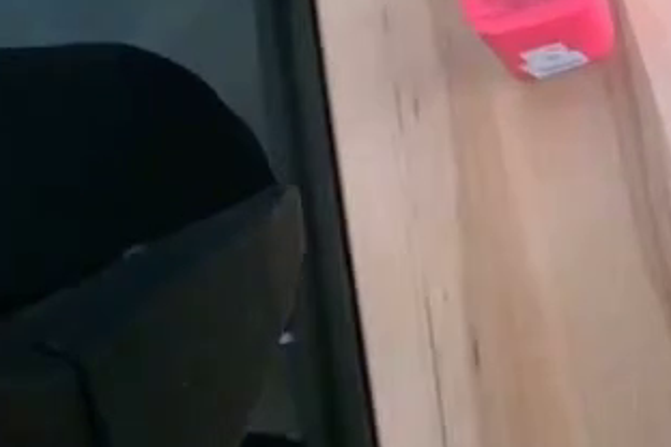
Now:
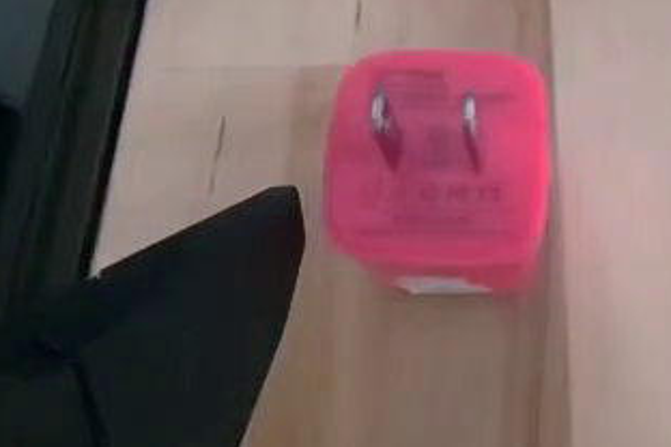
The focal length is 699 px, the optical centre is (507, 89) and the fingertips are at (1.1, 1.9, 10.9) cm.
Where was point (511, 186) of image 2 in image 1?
out of view
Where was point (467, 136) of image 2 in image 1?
out of view
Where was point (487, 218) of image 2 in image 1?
out of view
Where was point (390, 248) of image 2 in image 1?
[506, 21]
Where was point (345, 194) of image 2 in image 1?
[472, 1]
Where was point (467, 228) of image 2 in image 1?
out of view
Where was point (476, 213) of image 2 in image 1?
out of view
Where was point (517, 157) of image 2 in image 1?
out of view
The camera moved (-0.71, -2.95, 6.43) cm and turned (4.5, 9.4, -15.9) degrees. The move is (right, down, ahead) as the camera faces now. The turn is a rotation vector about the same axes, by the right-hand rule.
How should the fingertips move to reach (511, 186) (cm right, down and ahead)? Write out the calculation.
In image 1: out of view, so can't triangulate
Depth by eye ≈ 10.5 cm
Right of the camera = (x − centre x) × depth ÷ focal length = (511 − 507) × 10.5 ÷ 699 = 0.1 cm
Down from the camera = (y − centre y) × depth ÷ focal length = (186 − 89) × 10.5 ÷ 699 = 1.5 cm
From the fingertips = (right, down, depth) − fingertips = (0.1, 1.5, 10.5) − (1.1, 1.9, 10.9) = (-1.0, -0.4, -0.4) cm
Would the fingertips close on that exact spot? yes
